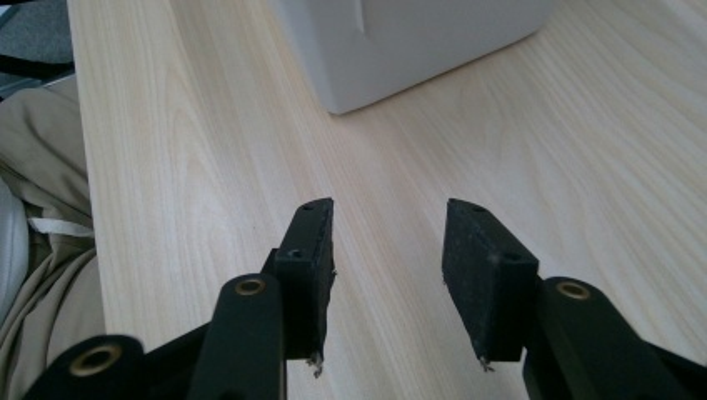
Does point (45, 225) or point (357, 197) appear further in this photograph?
point (45, 225)

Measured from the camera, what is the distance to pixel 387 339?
0.181 m

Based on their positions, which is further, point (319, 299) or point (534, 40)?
point (534, 40)

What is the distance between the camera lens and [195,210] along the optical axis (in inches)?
8.67

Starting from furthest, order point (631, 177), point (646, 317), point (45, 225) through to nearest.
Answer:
point (45, 225) > point (631, 177) > point (646, 317)

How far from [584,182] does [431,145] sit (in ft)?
0.282

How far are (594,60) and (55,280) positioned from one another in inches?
18.10

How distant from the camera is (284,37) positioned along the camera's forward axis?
0.260 m

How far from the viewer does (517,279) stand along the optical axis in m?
0.070

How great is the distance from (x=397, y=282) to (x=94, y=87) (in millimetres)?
262

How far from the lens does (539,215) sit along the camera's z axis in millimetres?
194

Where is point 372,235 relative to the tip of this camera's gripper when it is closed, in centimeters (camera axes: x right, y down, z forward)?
(0.2, 1.3, 8.9)

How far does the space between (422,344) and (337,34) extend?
0.503 feet

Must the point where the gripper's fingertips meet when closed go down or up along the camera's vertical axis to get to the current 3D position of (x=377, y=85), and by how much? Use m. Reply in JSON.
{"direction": "up", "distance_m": 0.073}

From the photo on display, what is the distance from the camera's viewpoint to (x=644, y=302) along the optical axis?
0.174 meters

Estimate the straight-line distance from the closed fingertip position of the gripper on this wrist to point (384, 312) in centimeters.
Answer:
9.0

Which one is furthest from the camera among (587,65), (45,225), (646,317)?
(45,225)

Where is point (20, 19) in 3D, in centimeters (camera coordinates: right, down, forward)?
(-123.7, -67.3, 134.7)

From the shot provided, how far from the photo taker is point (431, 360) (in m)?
0.175

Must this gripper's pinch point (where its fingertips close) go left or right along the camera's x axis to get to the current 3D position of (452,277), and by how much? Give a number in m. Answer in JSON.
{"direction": "right", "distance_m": 0.017}

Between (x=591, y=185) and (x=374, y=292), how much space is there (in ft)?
0.433

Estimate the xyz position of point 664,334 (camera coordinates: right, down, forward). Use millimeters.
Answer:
(146, 63, 168)

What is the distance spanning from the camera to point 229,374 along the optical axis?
0.163 ft

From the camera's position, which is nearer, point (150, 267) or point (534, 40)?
point (150, 267)

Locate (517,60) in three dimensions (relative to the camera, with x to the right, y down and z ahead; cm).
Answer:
(10.6, -8.9, 23.2)

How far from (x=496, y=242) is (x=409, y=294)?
11.8 cm

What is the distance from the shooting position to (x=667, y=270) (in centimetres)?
17.8
